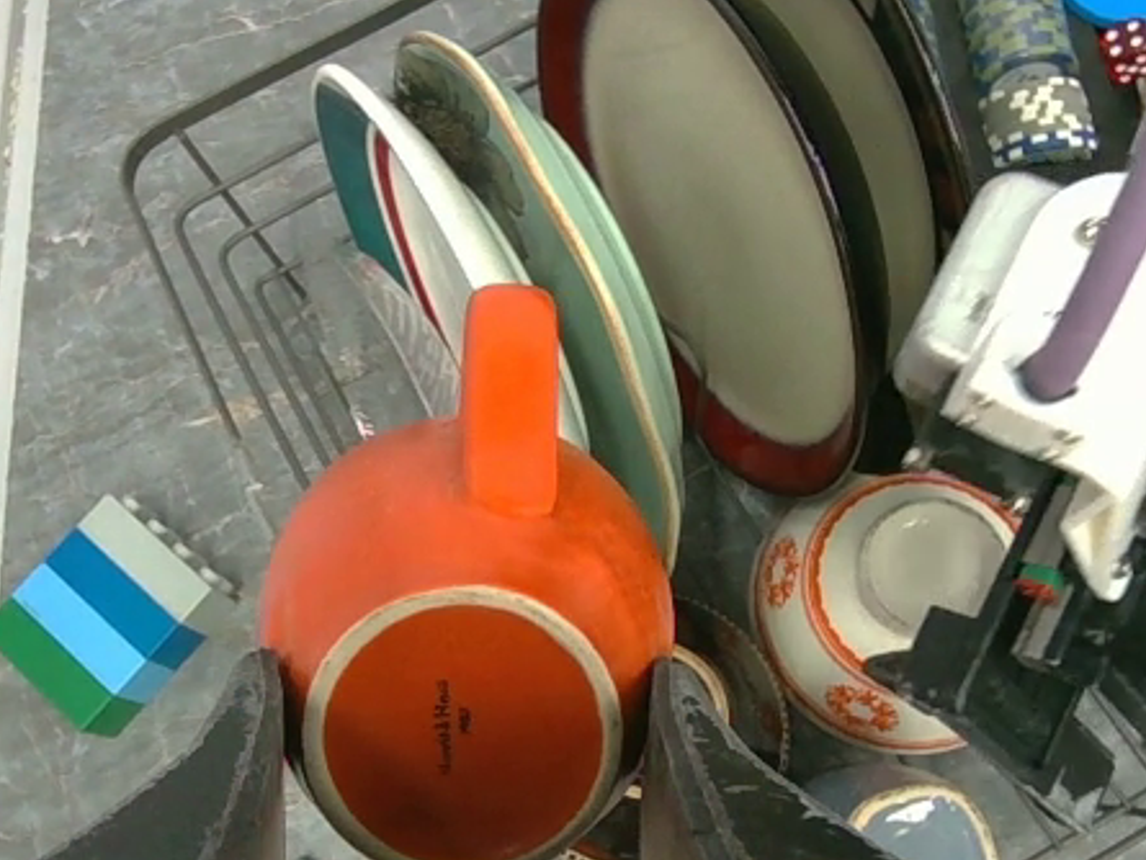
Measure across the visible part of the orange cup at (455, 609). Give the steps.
Real size ≈ 6.2 cm
Edges: (380, 435), (560, 851)
Size in the image = √((560 − 380)² + (851 − 435)²) = 453 px
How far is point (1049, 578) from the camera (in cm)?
23.1
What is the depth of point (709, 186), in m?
0.375
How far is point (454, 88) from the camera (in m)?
0.319
